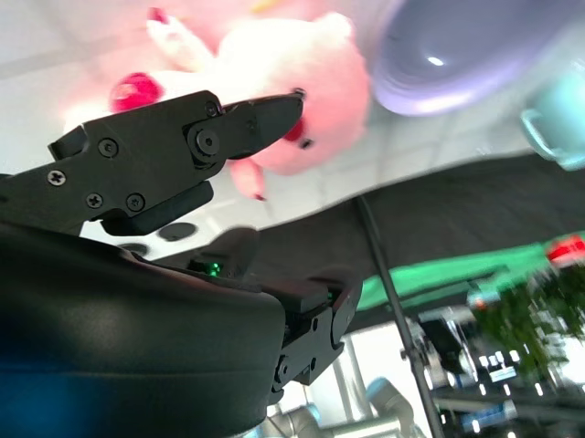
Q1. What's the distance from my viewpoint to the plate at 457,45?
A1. 34.5 centimetres.

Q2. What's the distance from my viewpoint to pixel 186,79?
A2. 26.4 centimetres.

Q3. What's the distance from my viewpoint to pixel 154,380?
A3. 6.1 centimetres.

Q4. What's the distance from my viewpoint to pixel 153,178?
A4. 8.1 centimetres.

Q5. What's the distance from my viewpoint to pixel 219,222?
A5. 52.4 centimetres.

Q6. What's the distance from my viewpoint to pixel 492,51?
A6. 36.0 centimetres.

